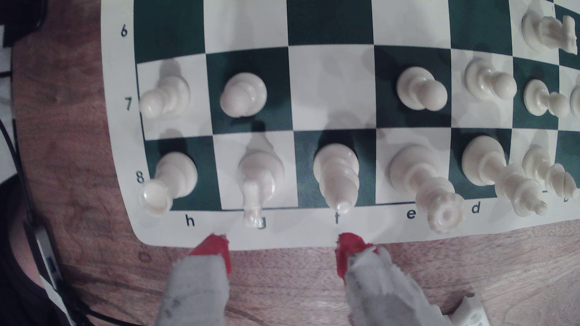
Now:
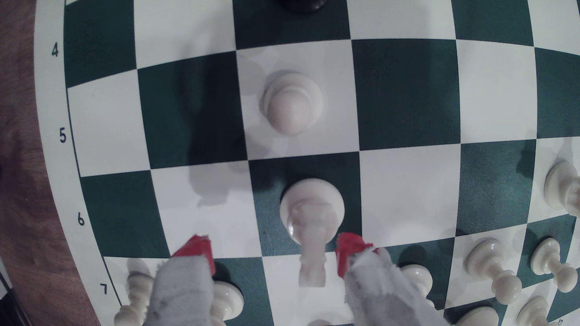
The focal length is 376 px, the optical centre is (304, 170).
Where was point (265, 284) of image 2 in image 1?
[288, 76]
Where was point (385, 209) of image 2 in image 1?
[391, 14]
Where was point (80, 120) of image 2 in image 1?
out of view
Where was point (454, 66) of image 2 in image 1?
out of view
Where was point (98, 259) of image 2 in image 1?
[130, 70]
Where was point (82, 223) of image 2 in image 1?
[125, 36]
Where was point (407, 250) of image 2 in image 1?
[411, 53]
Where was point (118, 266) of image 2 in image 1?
[150, 73]
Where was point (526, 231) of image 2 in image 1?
[513, 64]
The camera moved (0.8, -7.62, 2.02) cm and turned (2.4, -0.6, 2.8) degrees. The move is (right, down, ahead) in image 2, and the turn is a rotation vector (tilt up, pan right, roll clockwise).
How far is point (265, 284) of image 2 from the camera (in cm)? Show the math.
Same point in image 1: (288, 76)
Lens distortion: too large to triangulate
Depth: about 13.6 cm
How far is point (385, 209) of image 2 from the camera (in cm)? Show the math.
Same point in image 1: (391, 14)
Lens distortion: too large to triangulate
Depth: about 12.6 cm
